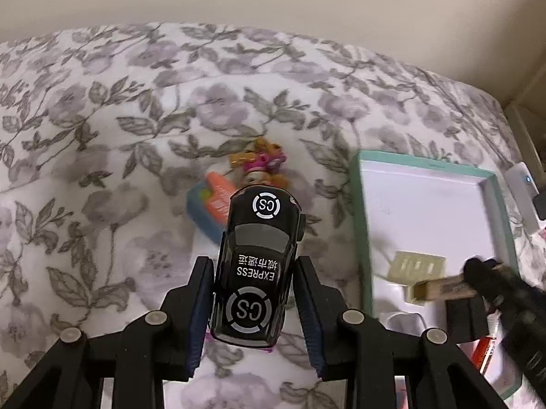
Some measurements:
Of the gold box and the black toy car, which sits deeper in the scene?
gold box
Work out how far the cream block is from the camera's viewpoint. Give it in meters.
0.205
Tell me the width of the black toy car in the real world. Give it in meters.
0.030
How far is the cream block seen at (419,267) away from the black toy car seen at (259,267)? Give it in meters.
0.175
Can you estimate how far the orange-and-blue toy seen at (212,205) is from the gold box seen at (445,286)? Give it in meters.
0.175
